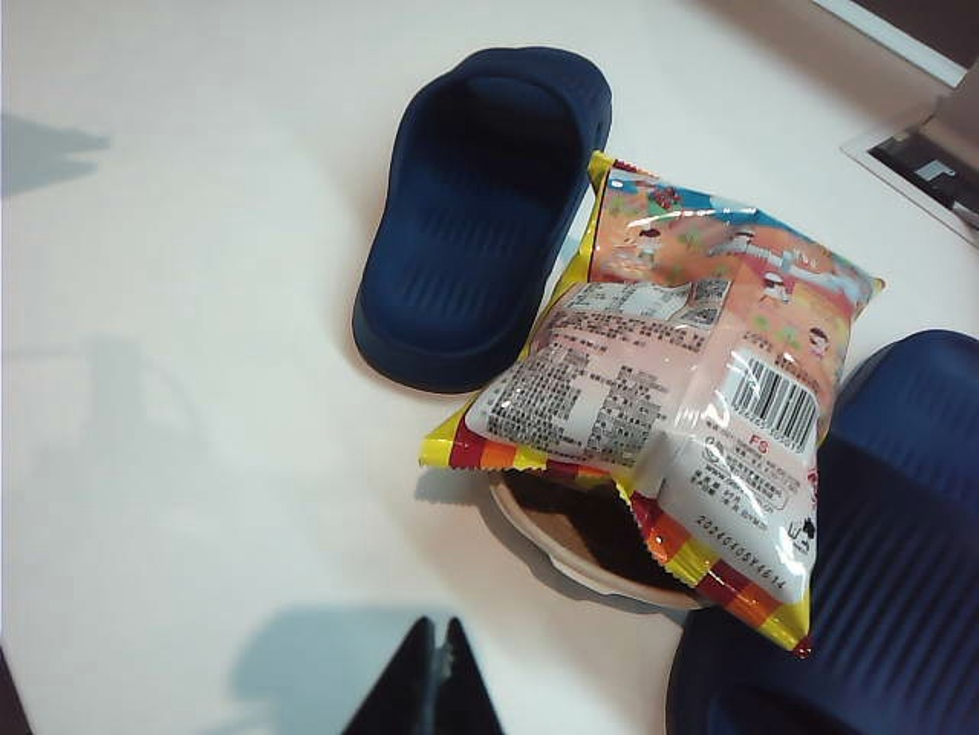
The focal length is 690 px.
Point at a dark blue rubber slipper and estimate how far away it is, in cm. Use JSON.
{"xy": [497, 138], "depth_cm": 41.6}
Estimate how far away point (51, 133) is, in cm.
41.7
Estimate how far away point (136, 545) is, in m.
0.28
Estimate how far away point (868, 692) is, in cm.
22.5
